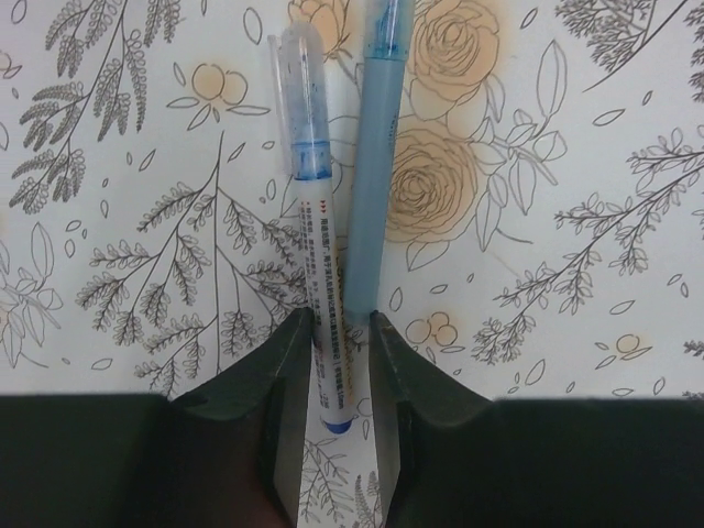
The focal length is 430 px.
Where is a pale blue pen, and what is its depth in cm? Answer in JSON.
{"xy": [389, 19], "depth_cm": 12.0}
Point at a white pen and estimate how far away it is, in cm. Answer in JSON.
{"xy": [301, 105], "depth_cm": 12.8}
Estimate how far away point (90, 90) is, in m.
0.136
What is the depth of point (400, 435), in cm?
6.6
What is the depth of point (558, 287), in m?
0.144
